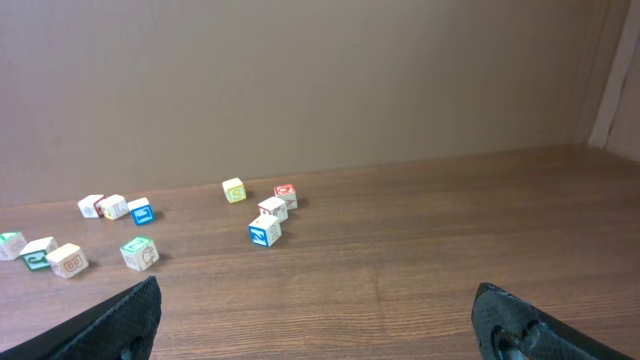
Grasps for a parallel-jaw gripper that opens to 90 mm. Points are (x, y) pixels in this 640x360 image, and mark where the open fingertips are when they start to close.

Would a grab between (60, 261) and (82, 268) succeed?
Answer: Yes

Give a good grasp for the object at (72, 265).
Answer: [[50, 278], [87, 254]]

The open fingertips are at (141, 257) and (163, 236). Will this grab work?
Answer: No

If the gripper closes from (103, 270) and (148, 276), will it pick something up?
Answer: No

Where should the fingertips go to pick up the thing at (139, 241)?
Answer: [[122, 272], [163, 246]]

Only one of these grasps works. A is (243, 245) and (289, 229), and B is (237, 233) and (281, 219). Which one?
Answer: A

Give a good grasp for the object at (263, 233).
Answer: [[241, 232], [292, 238]]

